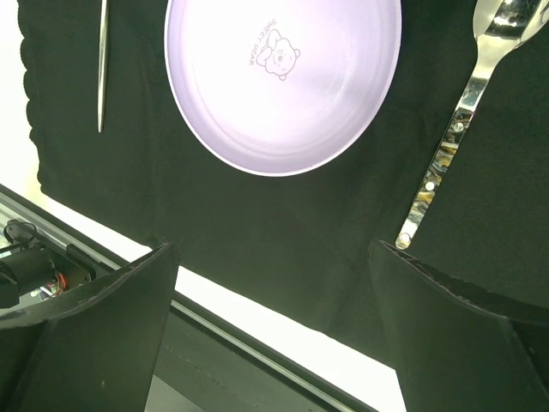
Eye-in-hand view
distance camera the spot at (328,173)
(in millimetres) Looks like 290 millimetres.
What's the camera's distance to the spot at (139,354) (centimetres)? About 11 centimetres from the camera.
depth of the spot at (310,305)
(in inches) It's 13 inches away.
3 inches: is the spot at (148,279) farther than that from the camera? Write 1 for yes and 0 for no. 1
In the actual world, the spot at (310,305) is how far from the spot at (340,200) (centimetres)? Estimated: 12 centimetres.
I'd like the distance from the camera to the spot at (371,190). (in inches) It's about 11 inches away.
